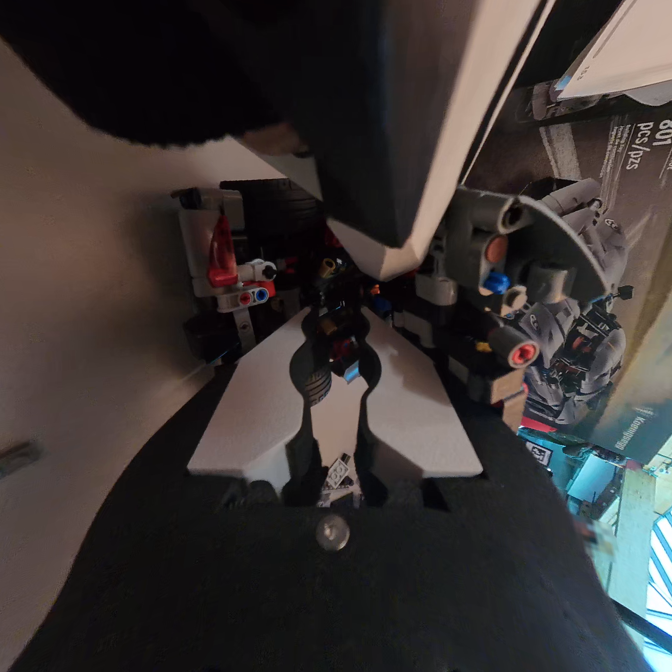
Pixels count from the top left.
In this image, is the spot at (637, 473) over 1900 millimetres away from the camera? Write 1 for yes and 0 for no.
1

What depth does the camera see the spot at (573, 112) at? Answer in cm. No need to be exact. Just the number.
25

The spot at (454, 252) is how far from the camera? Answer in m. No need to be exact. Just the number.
0.07

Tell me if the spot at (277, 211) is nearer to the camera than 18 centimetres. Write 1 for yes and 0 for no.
1

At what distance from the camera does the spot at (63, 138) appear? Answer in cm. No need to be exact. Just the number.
10

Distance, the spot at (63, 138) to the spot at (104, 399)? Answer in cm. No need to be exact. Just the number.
10

